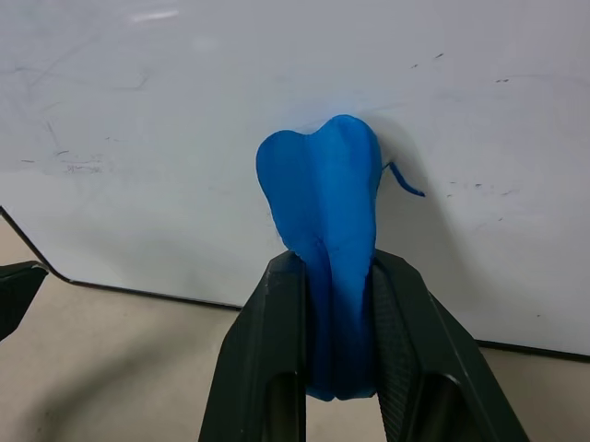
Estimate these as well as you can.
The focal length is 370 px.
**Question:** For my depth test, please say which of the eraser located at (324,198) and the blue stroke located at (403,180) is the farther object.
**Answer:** The blue stroke.

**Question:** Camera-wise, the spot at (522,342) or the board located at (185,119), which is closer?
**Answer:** The board located at (185,119).

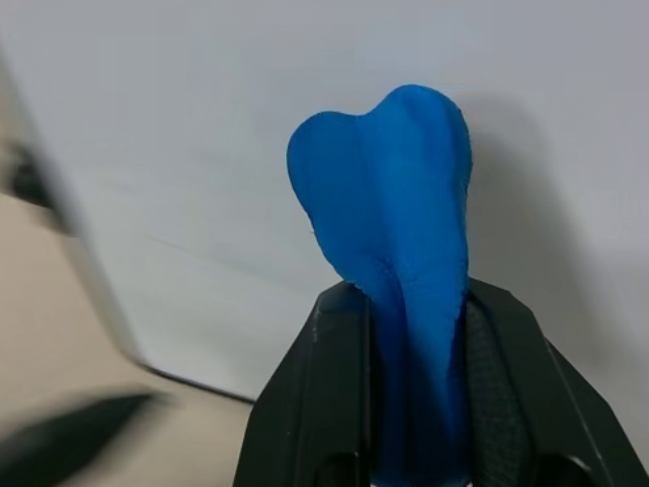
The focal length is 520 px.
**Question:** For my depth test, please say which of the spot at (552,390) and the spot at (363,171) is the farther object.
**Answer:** The spot at (363,171).

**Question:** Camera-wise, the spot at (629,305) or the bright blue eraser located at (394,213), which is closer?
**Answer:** The bright blue eraser located at (394,213).

